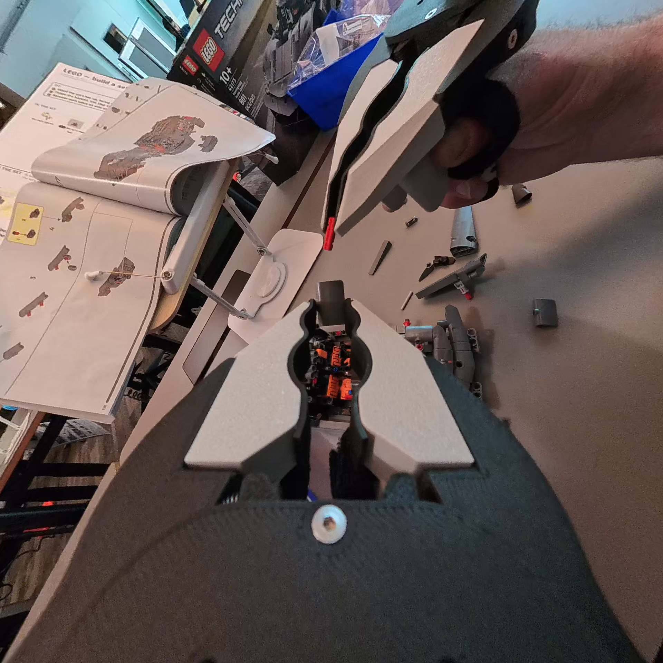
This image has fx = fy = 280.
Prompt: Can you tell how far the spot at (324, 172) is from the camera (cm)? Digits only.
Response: 55.0

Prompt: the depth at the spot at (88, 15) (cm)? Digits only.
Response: 492.9

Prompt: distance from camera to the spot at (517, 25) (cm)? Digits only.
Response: 11.1

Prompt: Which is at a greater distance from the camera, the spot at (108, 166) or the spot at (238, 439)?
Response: spot at (108, 166)

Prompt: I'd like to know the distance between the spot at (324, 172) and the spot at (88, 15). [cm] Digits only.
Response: 808.9

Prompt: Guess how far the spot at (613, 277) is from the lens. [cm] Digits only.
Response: 21.5

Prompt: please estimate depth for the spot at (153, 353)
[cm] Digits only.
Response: 275.1

